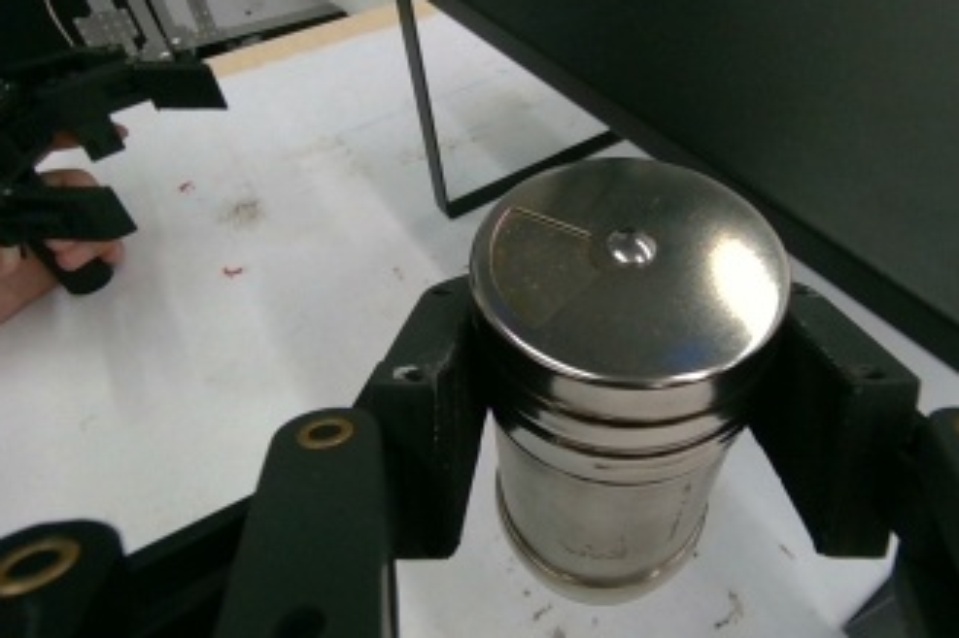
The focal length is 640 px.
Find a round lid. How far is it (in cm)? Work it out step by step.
Position in the image: (631, 263)
Edges: (470, 273), (788, 273)
Span in the image = 788 − 470 = 318 px
Actual span ≈ 3.7 cm
Depth = focal length × actual span / span in the image = 640 × 3.7 / 318 = 7.4 cm
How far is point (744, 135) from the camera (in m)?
0.190
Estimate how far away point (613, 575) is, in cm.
9.3
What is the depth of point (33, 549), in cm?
5.2
